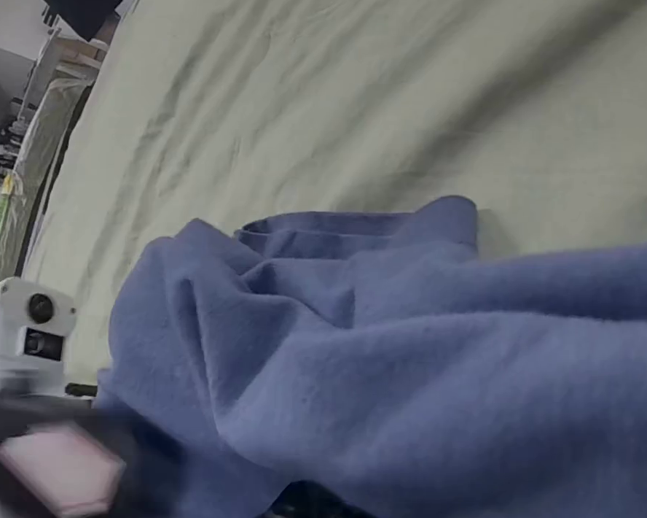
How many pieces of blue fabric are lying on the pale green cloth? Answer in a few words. Just one.
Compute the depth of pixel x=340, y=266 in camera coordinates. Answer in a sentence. Pixel x=340, y=266 sits about 10.9 cm away.
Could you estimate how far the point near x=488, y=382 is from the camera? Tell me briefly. About 6.2 cm.
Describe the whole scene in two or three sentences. A rumpled piece of blue fabric lies on a surface covered with a wrinkled, pale green cloth. Part of a white device with dark round and square openings shows at the left edge, above a blurry dark shape with a pinkish patch. Some cluttered items are visible in the background at the top left.
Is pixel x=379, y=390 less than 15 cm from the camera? Yep
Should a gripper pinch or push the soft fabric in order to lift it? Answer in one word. Pinch
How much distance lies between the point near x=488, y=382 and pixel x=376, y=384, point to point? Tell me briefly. Roughly 2.0 cm.
